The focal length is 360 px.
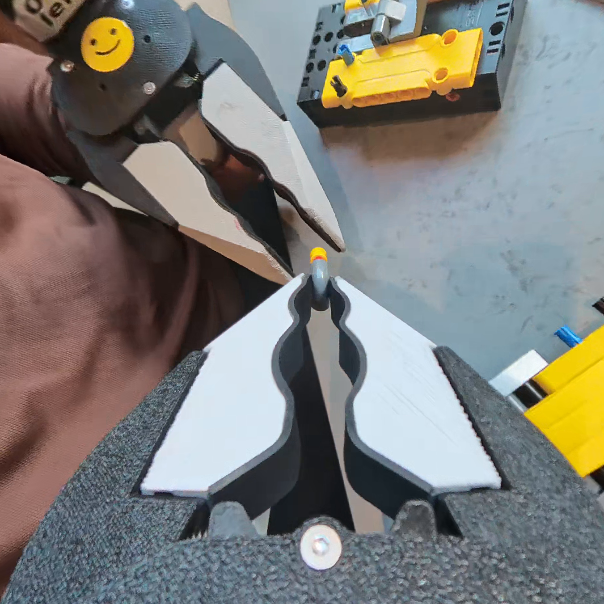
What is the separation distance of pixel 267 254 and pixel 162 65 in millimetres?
99

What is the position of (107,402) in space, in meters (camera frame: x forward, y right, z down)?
(0.244, -0.127, 0.067)

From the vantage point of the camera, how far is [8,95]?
0.32 m

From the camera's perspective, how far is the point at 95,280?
269mm

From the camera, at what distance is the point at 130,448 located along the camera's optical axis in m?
0.07

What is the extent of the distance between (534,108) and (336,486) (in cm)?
20.5

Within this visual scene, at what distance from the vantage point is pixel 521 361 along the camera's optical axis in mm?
135

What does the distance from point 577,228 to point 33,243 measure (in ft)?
1.05

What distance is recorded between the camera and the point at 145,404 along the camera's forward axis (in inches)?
3.18

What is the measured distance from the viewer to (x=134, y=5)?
0.584ft

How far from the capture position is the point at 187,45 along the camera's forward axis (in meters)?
0.17

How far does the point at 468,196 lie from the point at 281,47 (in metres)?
0.18

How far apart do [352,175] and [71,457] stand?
24.1 cm

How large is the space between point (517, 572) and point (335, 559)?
0.082 ft

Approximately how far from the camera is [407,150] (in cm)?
19.2

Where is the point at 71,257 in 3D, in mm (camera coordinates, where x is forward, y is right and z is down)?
(269, -162, -31)

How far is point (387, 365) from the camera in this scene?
0.09 m

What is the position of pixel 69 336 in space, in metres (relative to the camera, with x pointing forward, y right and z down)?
(0.247, -0.151, 0.023)
